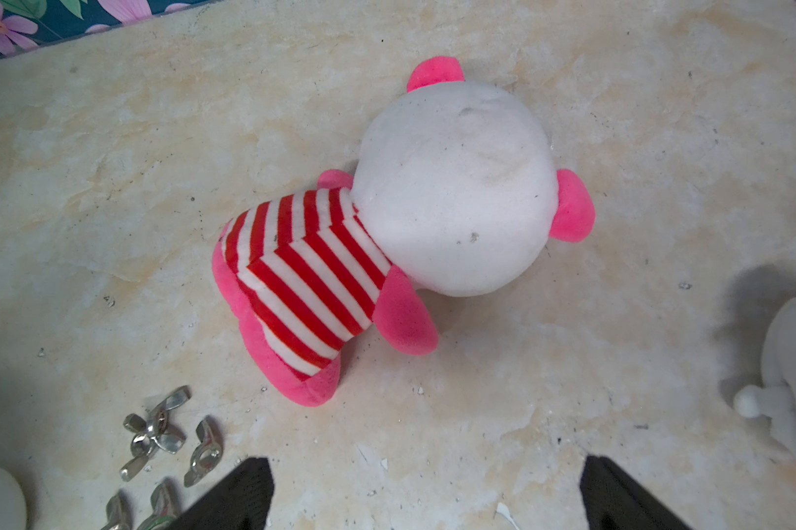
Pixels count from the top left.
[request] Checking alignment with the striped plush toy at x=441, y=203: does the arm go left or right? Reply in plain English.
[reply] The lateral correction needed for the striped plush toy at x=441, y=203 is to the right.
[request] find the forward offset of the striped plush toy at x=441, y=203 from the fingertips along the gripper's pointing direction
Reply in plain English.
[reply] For the fingertips to be even with the striped plush toy at x=441, y=203, the arm must advance 3.4 in.
